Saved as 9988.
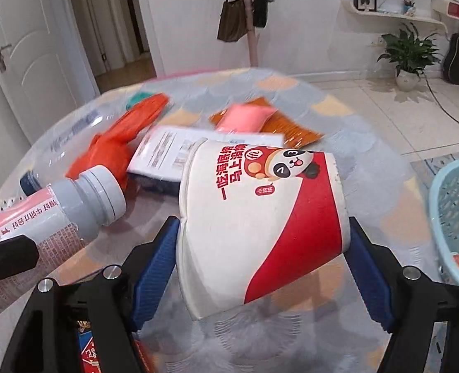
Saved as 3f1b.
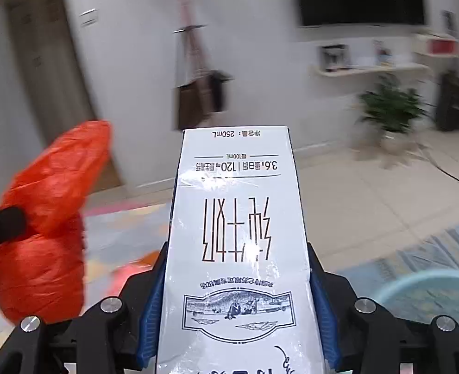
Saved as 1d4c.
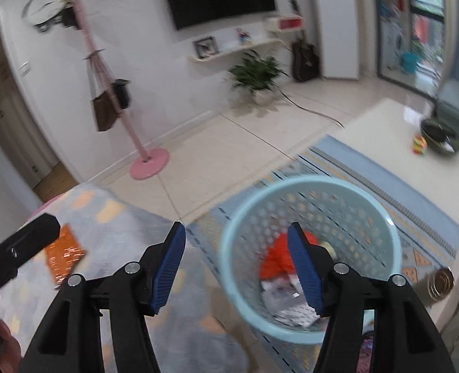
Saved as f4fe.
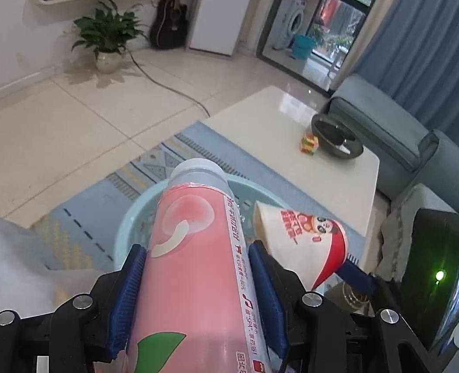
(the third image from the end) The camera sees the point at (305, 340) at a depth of 0.08 m.
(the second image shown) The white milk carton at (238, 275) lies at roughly 0.10 m from the camera.
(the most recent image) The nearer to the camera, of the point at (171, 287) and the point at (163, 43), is the point at (171, 287).
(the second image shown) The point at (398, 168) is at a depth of 1.60 m.
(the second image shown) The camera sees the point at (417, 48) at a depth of 1.58 m.
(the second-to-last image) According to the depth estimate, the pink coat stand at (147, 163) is 1.62 m from the camera.
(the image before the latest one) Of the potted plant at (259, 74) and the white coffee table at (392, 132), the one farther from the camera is the potted plant.
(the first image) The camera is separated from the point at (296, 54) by 1.60 m.
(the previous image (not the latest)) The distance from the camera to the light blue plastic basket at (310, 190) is 0.34 m.
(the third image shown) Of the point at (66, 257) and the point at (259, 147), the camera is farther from the point at (259, 147).
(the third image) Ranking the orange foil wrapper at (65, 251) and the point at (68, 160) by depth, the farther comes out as the point at (68, 160).
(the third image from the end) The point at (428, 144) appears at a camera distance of 1.74 m.
